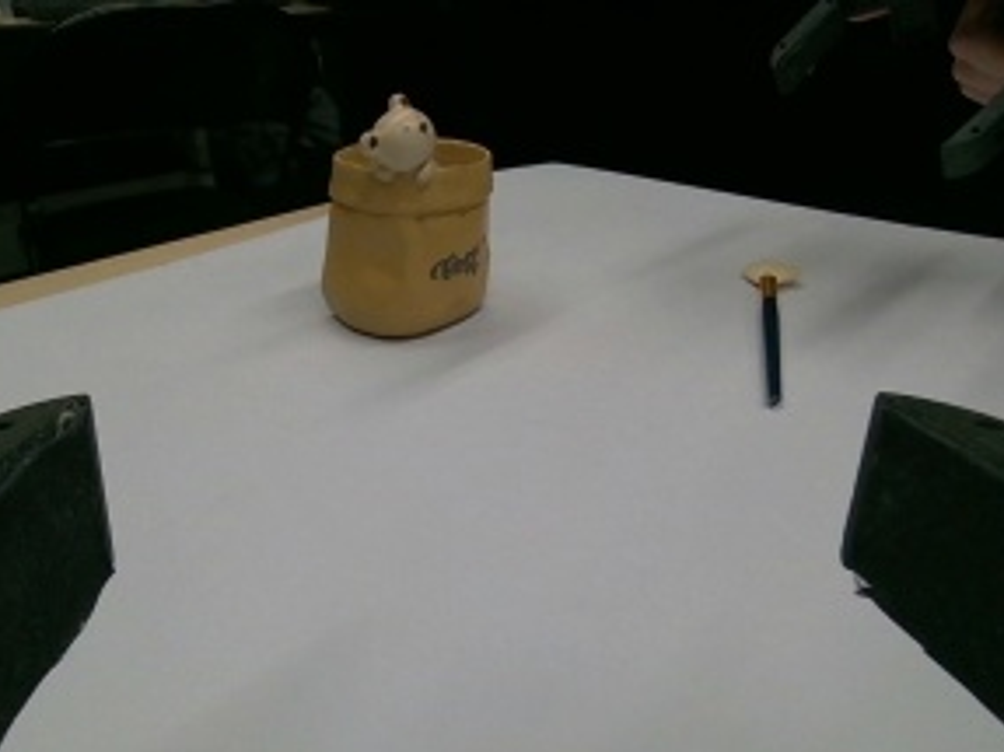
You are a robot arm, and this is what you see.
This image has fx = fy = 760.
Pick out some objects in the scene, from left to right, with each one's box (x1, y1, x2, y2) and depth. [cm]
black chair: [14, 3, 339, 269], 107.6 cm
white plush toy: [360, 94, 437, 185], 31.0 cm
dark blue stick: [759, 276, 784, 409], 42.1 cm

